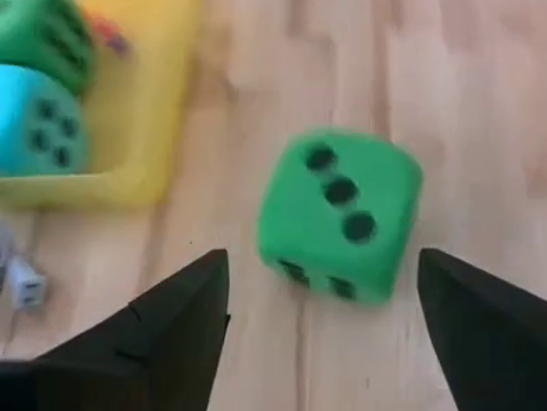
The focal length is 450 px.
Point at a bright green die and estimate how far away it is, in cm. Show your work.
Position in the image: (344, 187)
Endpoints: (267, 191), (407, 232)
Span in the image = sqrt((407 - 267)**2 + (232 - 191)**2) = 146 px
True span ~ 7.4 cm
Depth = focal length * true span / span in the image = 450 * 7.4 / 146 = 22.8 cm
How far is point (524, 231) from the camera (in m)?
0.282
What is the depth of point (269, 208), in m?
0.234
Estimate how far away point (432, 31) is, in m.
0.358
